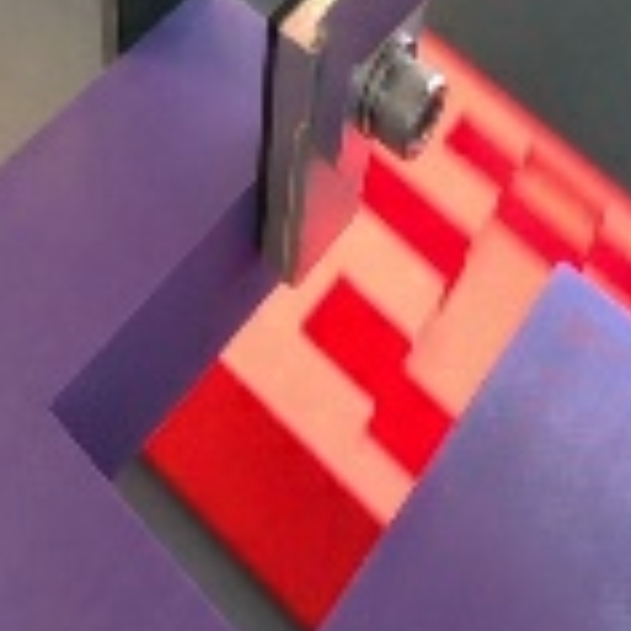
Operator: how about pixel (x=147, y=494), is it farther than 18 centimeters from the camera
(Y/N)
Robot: Y.
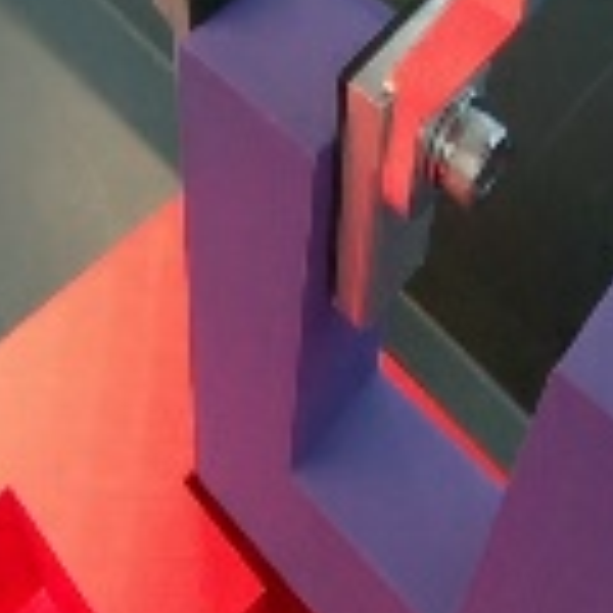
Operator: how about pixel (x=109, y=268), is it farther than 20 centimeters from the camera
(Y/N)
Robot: Y.
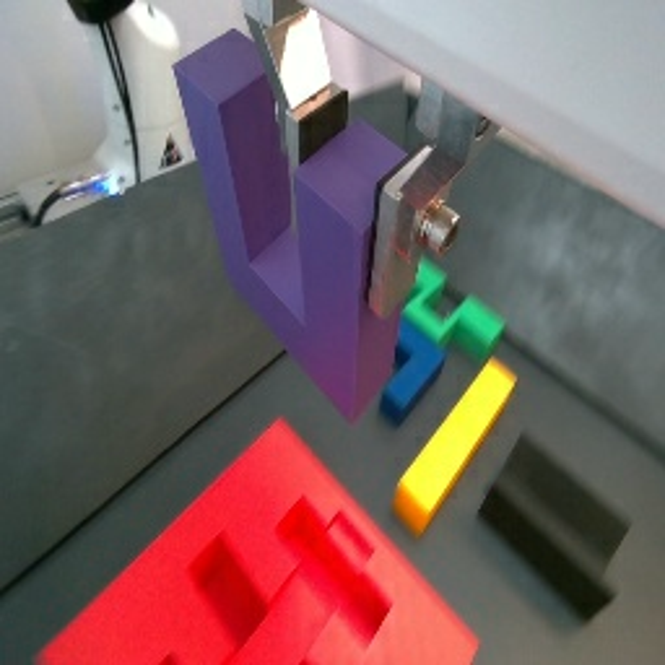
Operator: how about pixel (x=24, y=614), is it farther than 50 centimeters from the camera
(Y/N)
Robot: N.
